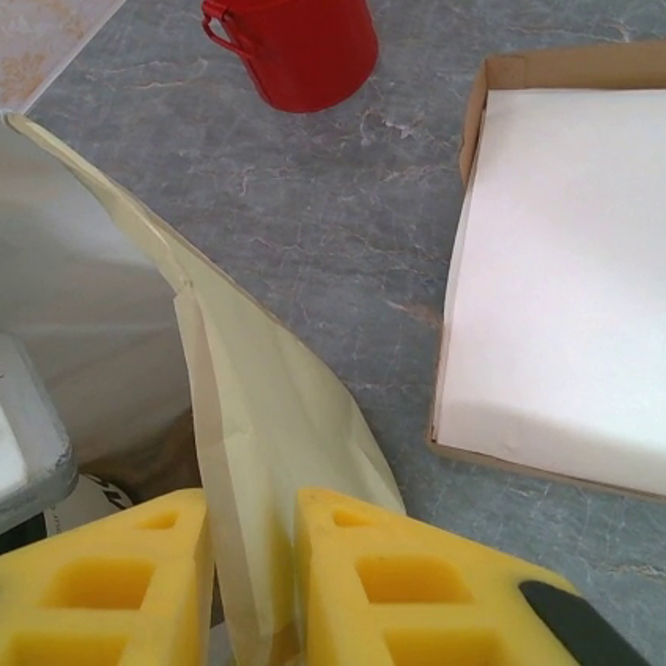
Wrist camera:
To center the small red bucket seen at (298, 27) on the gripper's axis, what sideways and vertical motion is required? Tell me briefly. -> Go 2.6 cm to the right and 5.0 cm up.
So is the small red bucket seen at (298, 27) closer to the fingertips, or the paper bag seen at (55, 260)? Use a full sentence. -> In the comparison of the small red bucket seen at (298, 27) and the paper bag seen at (55, 260), the gripper's nearest is the paper bag.
